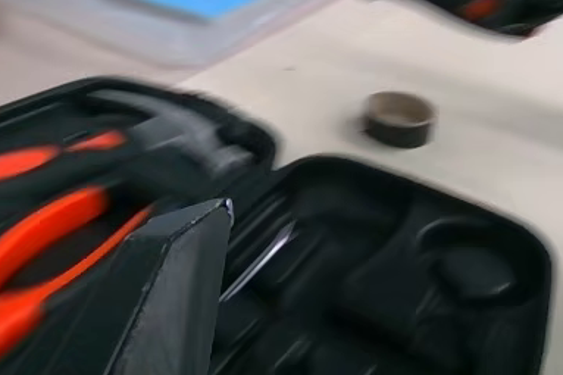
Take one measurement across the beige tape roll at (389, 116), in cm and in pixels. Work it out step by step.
True size ≈ 4.6 cm
Edges: (364, 108), (430, 130)
Size in pixels = √((430 − 364)² + (130 − 108)²) = 70 px
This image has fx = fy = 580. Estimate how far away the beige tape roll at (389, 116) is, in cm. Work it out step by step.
Depth = focal length × true size / size in pixels = 580 × 4.6 / 70 = 38.1 cm
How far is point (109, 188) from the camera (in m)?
0.249
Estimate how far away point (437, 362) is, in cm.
21.6
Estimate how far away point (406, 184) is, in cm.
29.1
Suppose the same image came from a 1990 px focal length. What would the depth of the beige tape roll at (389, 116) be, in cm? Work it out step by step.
Depth = focal length × true size / size in pixels = 1990 × 4.6 / 70 = 130.8 cm
